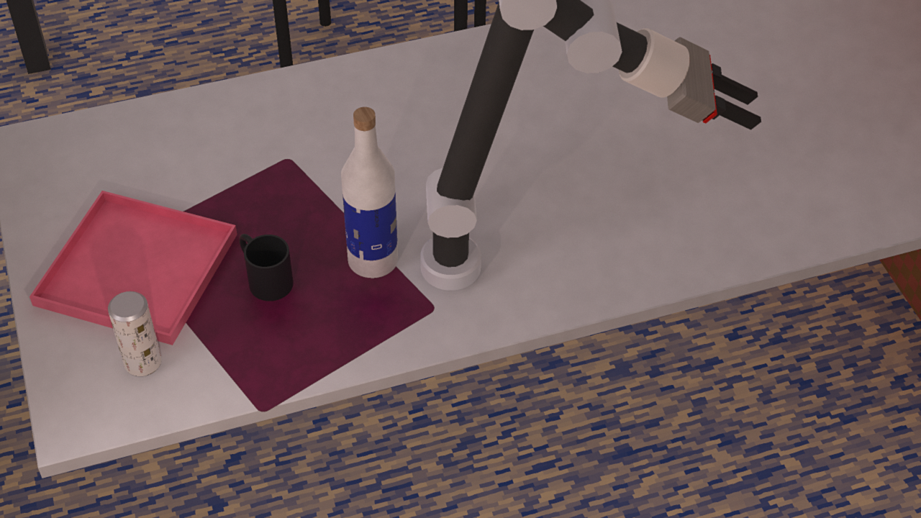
> What's the distance to the bottle at [369, 202] from the camera position?
(A) 1.0 m
(B) 2.0 m
(C) 4.1 m
(B) 2.0 m
> The can at [134, 333] is less than 4.5 m from camera, true?
(A) No
(B) Yes
(B) Yes
> What's the range from the camera to the tray at [135, 261]?
(A) 1.4 m
(B) 2.1 m
(B) 2.1 m
> Give me the depth of the mug at [268, 266].
(A) 4.5 m
(B) 2.1 m
(C) 1.0 m
(B) 2.1 m
> the camera and the spot at [464, 205] more than 3 m apart?
(A) Yes
(B) No
(B) No
> Let me check the distance from the can at [134, 333] to the spot at [383, 91].
(A) 1.3 m
(B) 0.7 m
(B) 0.7 m
> How far is the tray at [135, 261] located from the bottle at [369, 202]?
(A) 0.4 m
(B) 0.7 m
(C) 0.2 m
(D) 1.4 m
(A) 0.4 m
> Give me the depth of the spot at [383, 91].
(A) 0.7 m
(B) 1.3 m
(C) 2.4 m
(C) 2.4 m
